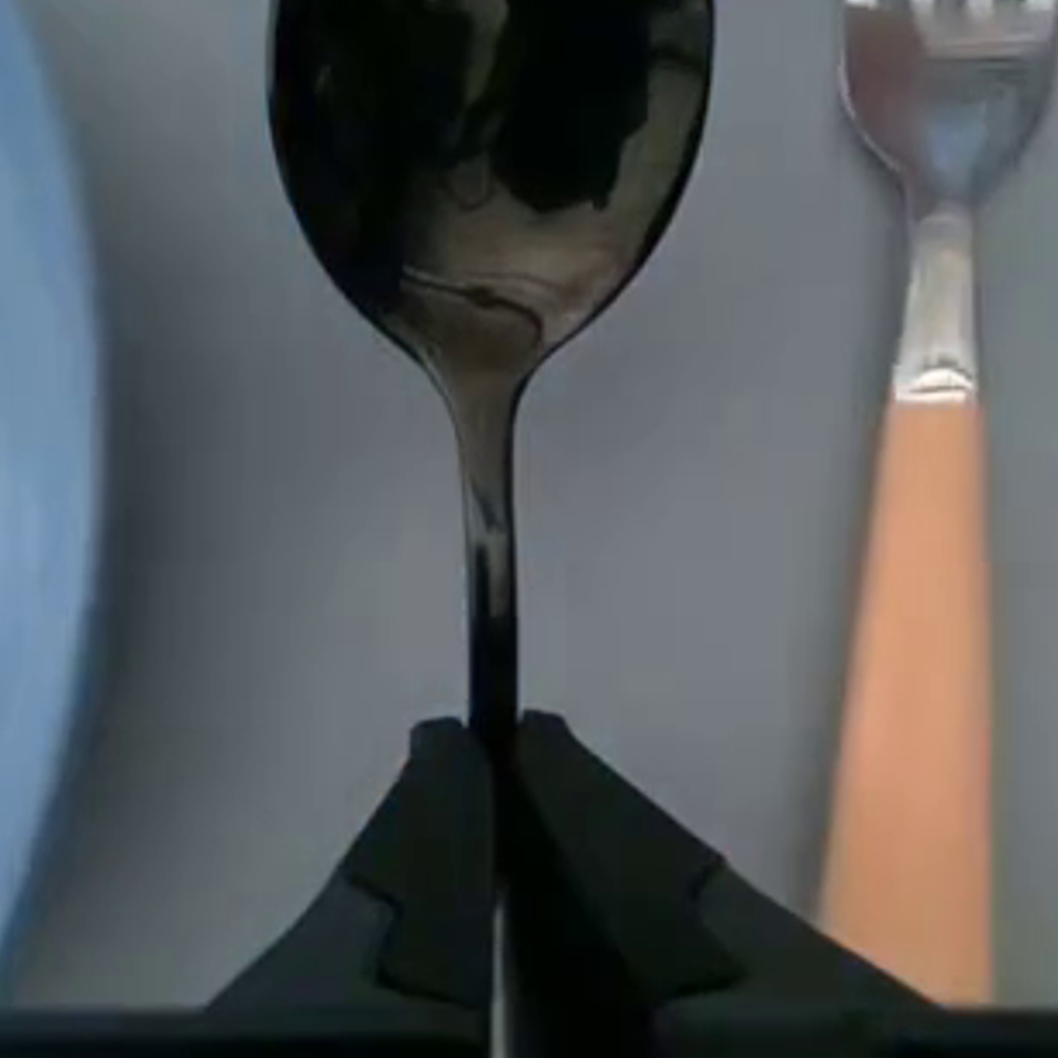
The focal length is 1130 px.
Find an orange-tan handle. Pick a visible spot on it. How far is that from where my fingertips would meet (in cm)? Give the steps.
Where the fingertips would meet: pixel (504, 769), depth ~ 10.9 cm
Orange-tan handle: pixel (908, 818), depth ~ 12.1 cm
Ahead = object depth - fingertip depth = 12.1 - 10.9 = 1.2 cm
Right of the fingertips ~ 4.5 cm
Down from the fingertips ~ 0.8 cm
Total distance = sqrt(ahead**2 + right**2 + down**2) = sqrt(1.2**2 + 4.5**2 + 0.8**2) = 4.7 cm
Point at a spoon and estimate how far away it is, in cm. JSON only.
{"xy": [487, 77], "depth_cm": 10.0}
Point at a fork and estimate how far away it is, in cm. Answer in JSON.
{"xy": [945, 12], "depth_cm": 13.8}
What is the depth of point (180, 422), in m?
0.157
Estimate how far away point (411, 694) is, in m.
0.144
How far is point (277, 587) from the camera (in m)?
0.151
